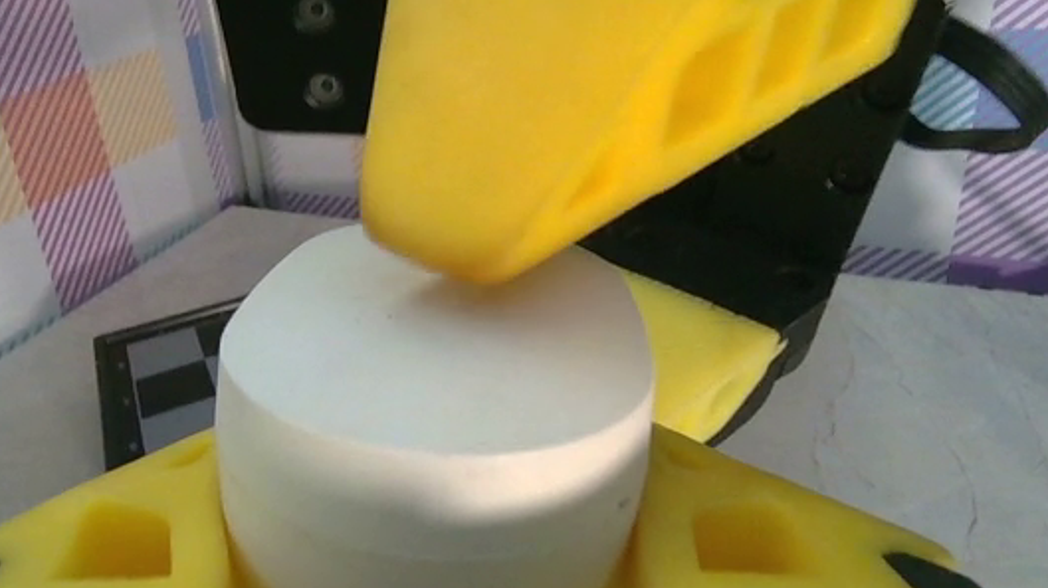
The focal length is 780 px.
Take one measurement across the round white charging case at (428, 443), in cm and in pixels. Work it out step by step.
Real size ≈ 3.5 cm
Edge pixels: (217, 433), (646, 454)
Size in the image = √((646 - 217)² + (454 - 433)²) = 430 px
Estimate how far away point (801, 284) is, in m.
0.131
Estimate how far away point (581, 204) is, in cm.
6.6
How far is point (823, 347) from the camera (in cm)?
48.3
